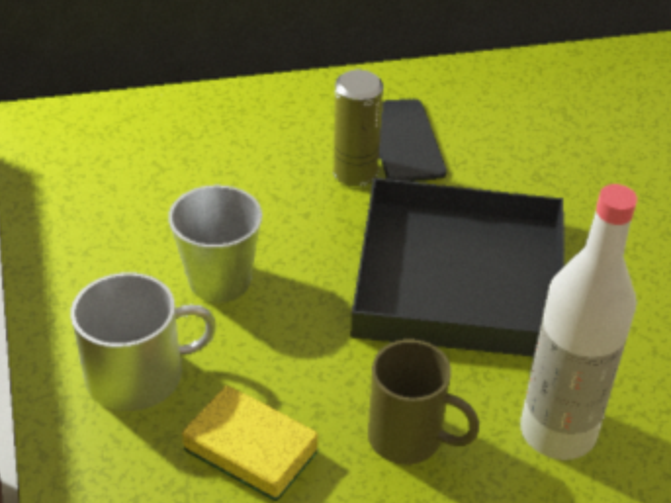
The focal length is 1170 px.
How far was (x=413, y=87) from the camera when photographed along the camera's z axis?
1.511 m

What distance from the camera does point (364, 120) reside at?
4.246ft

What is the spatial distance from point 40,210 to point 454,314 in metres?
0.473

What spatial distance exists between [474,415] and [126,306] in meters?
0.359

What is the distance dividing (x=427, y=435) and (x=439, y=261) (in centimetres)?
26.8

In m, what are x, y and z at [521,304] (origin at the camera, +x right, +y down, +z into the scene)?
(0.198, 0.056, 1.233)

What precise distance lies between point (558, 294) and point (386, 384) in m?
0.208

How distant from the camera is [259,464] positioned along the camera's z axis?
105.1cm

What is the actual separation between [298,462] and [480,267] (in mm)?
334

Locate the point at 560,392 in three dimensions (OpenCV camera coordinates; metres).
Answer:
(0.201, 0.126, 1.029)

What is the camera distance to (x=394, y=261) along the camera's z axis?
1.276 meters

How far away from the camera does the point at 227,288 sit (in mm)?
1214

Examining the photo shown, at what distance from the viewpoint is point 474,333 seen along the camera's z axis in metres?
1.171

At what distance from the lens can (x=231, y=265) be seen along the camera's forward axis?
1.185m

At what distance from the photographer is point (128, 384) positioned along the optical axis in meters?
1.101

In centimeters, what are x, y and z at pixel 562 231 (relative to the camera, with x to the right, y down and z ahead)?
(24.9, -2.2, 126.4)

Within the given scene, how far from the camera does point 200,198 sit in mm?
1222
